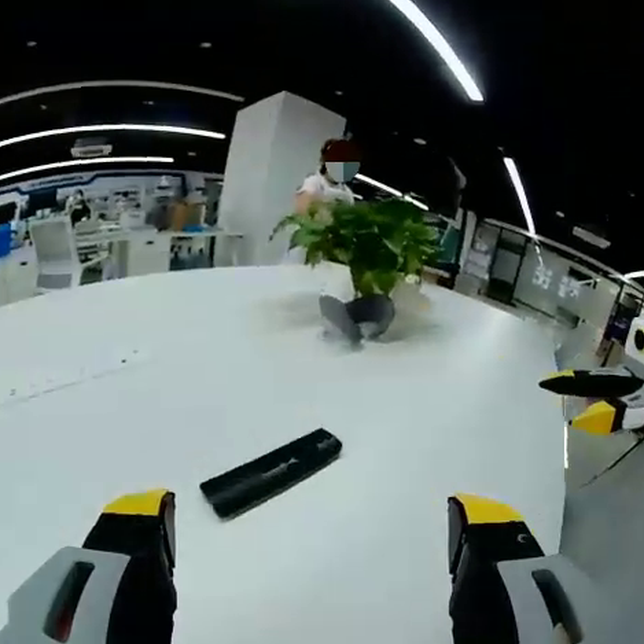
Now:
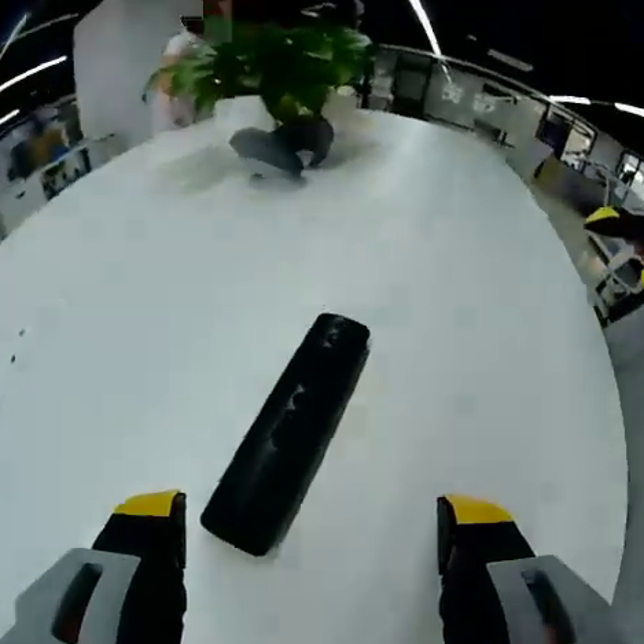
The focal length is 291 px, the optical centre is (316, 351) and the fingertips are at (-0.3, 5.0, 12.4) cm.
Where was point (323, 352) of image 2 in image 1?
[314, 447]
